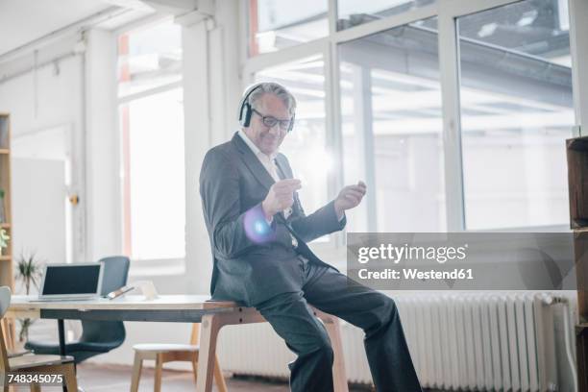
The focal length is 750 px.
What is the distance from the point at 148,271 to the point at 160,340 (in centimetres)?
64

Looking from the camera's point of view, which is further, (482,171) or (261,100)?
(482,171)

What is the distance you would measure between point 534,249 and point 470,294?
1.38 ft

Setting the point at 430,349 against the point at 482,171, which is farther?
the point at 482,171

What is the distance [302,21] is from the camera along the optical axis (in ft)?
17.3

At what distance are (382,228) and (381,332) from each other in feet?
9.99

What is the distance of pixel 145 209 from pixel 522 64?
3428mm

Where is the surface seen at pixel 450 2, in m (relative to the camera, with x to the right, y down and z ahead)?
(0.89, -1.10, 4.27)

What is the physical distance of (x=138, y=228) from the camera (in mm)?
6562

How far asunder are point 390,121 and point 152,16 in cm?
222

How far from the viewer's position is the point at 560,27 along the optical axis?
4008 millimetres

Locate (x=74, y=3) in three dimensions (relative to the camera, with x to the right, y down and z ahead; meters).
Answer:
(-1.77, -1.55, 6.06)

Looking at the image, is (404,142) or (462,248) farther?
(404,142)

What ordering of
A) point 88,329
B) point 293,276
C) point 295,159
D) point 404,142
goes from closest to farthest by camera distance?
point 293,276 → point 88,329 → point 295,159 → point 404,142

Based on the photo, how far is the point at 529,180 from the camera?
469 centimetres

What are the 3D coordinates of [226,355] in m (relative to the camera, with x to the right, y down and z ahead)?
(-0.47, 1.11, 5.21)

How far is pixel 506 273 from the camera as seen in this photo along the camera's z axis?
3977 millimetres

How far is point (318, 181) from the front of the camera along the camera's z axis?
17.0 feet

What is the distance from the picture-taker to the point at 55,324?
6.91m

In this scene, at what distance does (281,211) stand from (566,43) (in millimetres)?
2147

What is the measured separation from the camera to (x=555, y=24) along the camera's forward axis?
13.3 ft

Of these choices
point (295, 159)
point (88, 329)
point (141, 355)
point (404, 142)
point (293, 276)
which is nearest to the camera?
point (293, 276)

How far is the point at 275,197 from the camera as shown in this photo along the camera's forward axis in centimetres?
241
